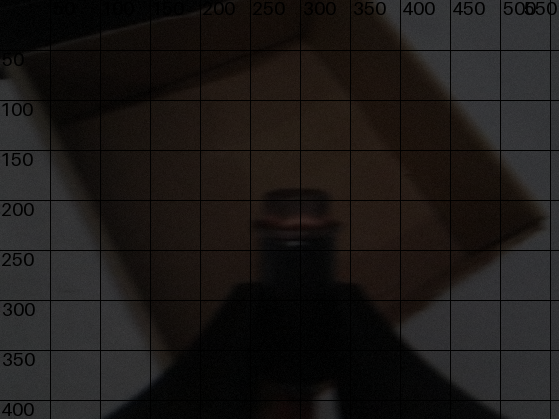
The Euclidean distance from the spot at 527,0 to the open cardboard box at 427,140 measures 16.0 centimeters.
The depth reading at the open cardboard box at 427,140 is 20.9 centimeters.
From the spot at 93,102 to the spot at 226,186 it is 6.5 centimeters.
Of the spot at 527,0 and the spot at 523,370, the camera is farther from the spot at 527,0.
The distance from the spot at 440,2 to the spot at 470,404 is 26.6 centimeters.
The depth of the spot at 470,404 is 6.9 centimeters.
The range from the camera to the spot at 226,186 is 21.0 centimeters.
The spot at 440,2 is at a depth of 27.9 centimeters.
